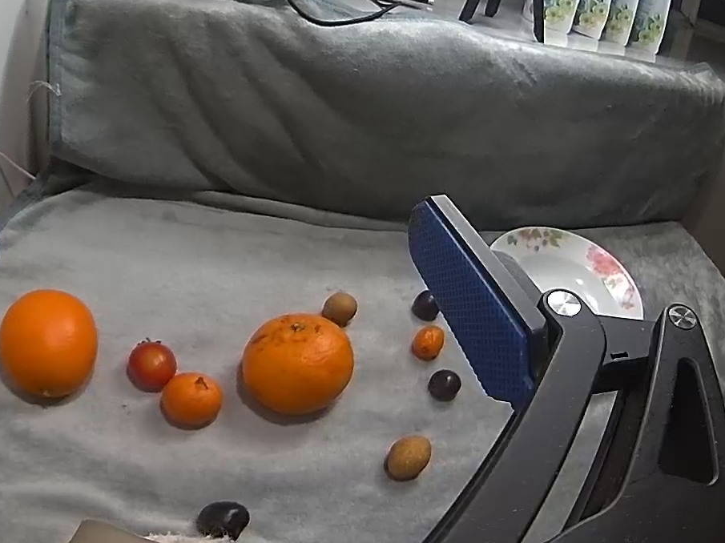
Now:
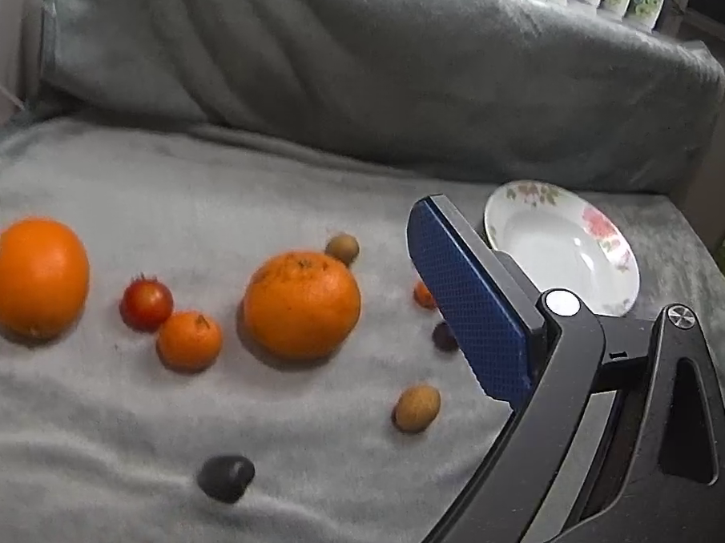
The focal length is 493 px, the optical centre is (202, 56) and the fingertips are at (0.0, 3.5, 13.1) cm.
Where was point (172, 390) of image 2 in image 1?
[176, 444]
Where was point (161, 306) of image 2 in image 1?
[164, 368]
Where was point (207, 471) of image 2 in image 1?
[204, 517]
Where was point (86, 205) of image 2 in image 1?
[96, 274]
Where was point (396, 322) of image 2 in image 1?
[394, 376]
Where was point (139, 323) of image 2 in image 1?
[145, 383]
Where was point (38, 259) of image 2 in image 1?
[50, 328]
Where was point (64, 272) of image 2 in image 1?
[74, 339]
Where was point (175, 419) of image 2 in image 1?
[179, 470]
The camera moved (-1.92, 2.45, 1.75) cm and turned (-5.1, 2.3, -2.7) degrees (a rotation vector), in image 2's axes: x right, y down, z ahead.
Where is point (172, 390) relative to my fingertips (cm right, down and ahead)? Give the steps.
Match in image 1: (176, 444)
Lens distortion: too large to triangulate
Estimated depth ≈ 23.0 cm
Right of the camera ≈ -1.7 cm
Down from the camera ≈ 18.7 cm
Offset = (right, down, depth) − fingertips = (-1.7, 18.7, 23.0) − (0.0, 3.5, 13.1) = (-1.7, 15.2, 9.9) cm
Between the fingers? no
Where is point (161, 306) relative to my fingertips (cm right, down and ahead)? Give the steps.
Match in image 1: (164, 368)
Lens distortion: too large to triangulate
Estimated depth ≈ 26.7 cm
Right of the camera ≈ -2.5 cm
Down from the camera ≈ 14.9 cm
Offset = (right, down, depth) − fingertips = (-2.5, 14.9, 26.7) − (0.0, 3.5, 13.1) = (-2.5, 11.4, 13.6) cm
Between the fingers? no
